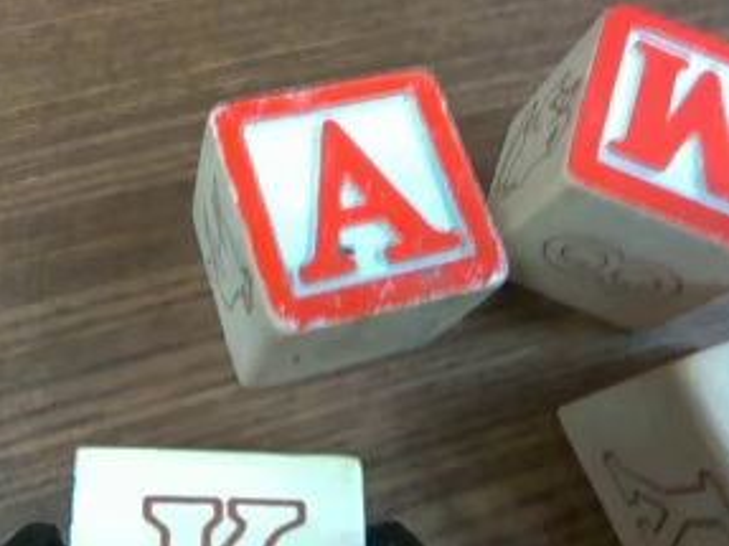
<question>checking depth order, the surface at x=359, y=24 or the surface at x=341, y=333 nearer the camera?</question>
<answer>The surface at x=341, y=333 is nearer the lens.</answer>
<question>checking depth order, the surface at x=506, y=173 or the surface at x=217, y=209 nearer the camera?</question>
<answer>The surface at x=217, y=209 is nearer the lens.</answer>
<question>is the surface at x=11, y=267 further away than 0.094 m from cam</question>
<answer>Yes</answer>
